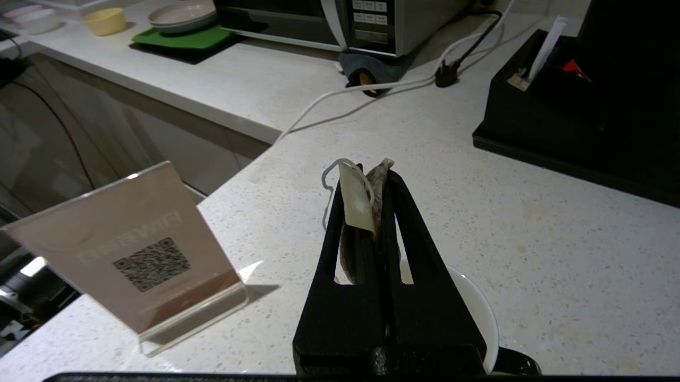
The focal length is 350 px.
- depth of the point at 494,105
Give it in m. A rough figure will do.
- Its depth is about 0.38 m.
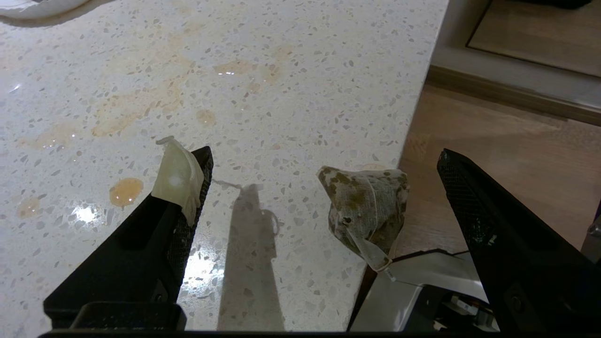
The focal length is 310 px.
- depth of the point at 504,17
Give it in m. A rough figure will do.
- Its depth is about 1.34 m.
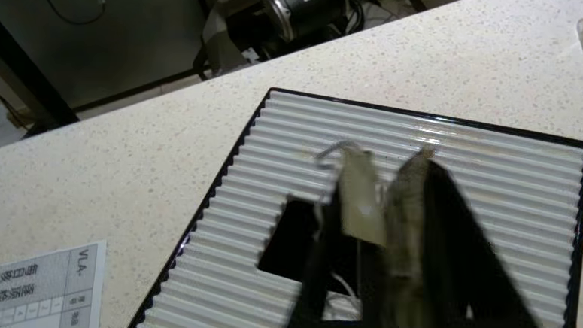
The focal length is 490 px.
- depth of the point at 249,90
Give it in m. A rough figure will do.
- Its depth is about 0.45 m.
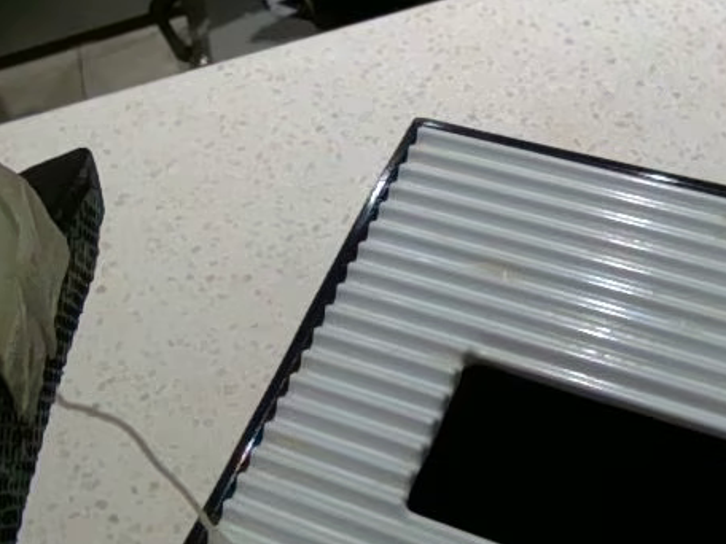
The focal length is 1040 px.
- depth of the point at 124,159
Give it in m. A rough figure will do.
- Its depth is about 0.44 m.
